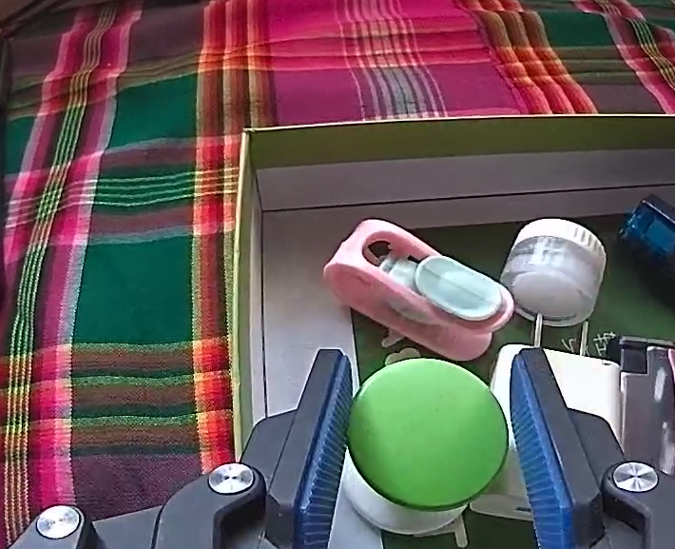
The spot at pixel [96, 524] is how far from the camera? [cm] Number only. -> 8.0
the depth at the spot at pixel [670, 290]? [cm] Number only. -> 16.7
How far off is the spot at pixel [323, 43] from whoever took this picture? [cm] Number only. -> 24.1
